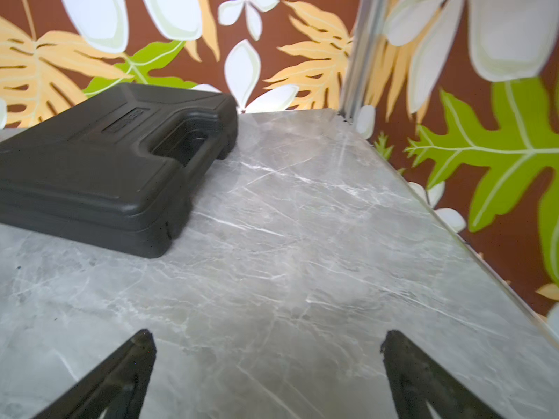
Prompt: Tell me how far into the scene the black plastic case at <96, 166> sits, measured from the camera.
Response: 7.6 in

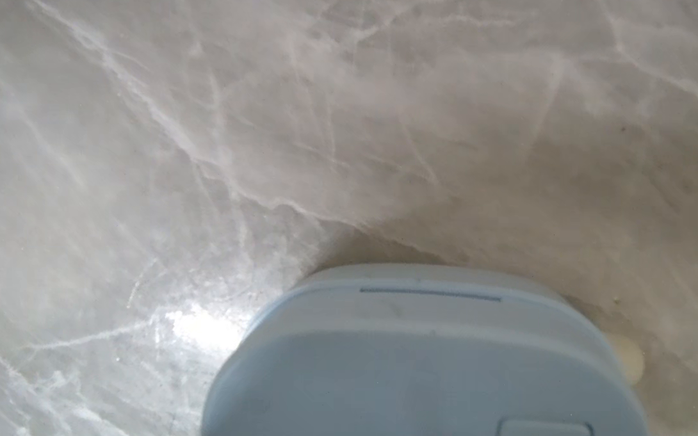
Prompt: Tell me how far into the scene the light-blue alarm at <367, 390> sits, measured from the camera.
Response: 3.0 in

